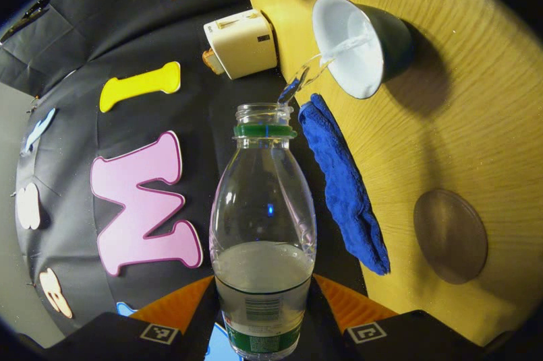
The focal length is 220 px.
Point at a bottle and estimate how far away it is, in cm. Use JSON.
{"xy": [264, 223], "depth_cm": 9.7}
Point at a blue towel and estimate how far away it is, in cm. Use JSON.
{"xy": [348, 203], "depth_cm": 29.4}
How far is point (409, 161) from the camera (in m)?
0.135
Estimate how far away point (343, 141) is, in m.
0.280
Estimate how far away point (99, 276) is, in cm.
41.6
